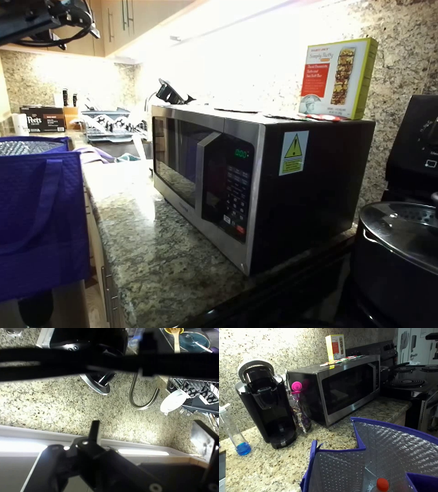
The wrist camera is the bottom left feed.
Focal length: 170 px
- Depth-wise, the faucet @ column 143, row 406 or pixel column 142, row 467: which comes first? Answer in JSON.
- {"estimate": "pixel column 142, row 467"}
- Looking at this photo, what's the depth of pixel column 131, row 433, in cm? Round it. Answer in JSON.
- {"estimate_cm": 125}
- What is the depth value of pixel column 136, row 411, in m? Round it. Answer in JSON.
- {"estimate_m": 1.24}
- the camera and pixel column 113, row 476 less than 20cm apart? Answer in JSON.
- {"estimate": true}
